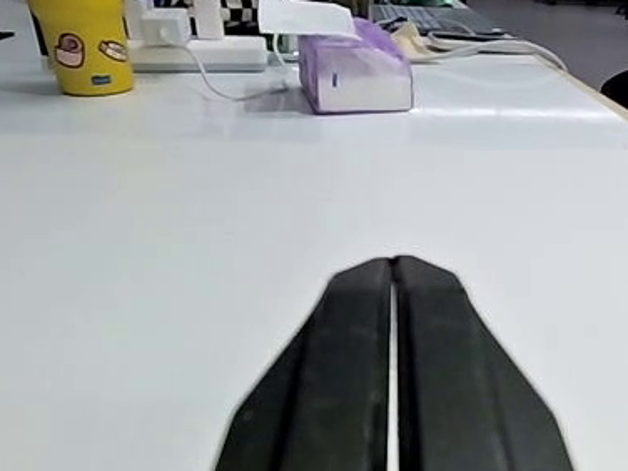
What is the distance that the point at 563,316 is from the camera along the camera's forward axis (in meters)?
0.21

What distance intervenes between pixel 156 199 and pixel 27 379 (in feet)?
0.50

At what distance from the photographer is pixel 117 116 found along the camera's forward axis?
1.596 feet

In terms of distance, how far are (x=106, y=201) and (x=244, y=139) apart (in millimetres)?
138

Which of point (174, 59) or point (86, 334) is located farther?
point (174, 59)

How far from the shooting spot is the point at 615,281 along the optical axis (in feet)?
0.76

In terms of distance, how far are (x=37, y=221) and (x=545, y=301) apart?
0.898 feet

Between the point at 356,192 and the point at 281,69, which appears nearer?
the point at 356,192

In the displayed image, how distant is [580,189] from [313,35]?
28.2 centimetres

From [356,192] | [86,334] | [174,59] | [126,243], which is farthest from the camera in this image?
[174,59]

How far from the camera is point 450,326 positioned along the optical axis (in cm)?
7.1

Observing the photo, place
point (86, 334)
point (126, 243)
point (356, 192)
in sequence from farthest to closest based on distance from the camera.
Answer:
point (356, 192)
point (126, 243)
point (86, 334)

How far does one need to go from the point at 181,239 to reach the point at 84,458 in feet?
0.44

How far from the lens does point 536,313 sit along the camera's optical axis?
0.21m

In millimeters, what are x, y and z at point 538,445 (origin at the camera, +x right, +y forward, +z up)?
(27, 57, -25)

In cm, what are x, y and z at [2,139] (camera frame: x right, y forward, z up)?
(-23.6, 42.8, 7.3)

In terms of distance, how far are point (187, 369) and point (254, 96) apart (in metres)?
0.41

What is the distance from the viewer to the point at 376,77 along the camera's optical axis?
483mm

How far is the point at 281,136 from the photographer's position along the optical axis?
1.443ft

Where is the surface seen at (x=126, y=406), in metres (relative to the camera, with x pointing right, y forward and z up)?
(-0.063, 0.181, -0.058)

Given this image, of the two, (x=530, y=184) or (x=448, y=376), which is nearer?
(x=448, y=376)

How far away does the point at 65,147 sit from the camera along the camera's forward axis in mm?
409

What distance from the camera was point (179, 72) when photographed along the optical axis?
0.64 meters
